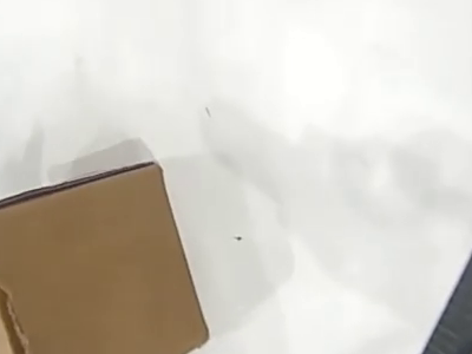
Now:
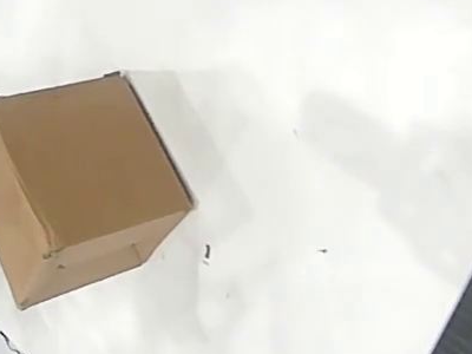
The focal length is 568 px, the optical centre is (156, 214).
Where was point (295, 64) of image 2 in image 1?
[223, 60]
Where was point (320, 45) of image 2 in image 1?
[251, 41]
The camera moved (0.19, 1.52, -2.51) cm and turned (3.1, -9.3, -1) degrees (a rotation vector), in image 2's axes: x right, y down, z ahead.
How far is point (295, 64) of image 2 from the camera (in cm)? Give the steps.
Same point in image 1: (223, 60)
Lens distortion: small
With the camera's turn undone = (223, 60) rotated by (-3.1, 9.3, 1) degrees = (320, 90)
Shift in y = 90 - 64 = 26 px
Pixels from centre = 90 - 214 = -124 px
Depth = (focal length * move down - pixels from centre * move ahead) / shift = (568 * 1.52 - (-124) * (-2.51)) / 26 = (863.36 - 311.24) / 26 = 552.12 / 26 = 21.2 cm
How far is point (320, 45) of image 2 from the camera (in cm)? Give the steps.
Same point in image 1: (251, 41)
Lens distortion: small
With the camera's turn undone = (251, 41) rotated by (-3.1, 9.3, 1) degrees = (350, 70)
Shift in x = 350 - 320 = 30 px
Pixels from centre = 350 - 156 = 194 px
Depth = (focal length * move right - pixels from centre * move ahead) / shift = (568 * 0.19 - 194 * (-2.51)) / 30 = (107.92 - (-486.94)) / 30 = 594.86 / 30 = 19.8 cm
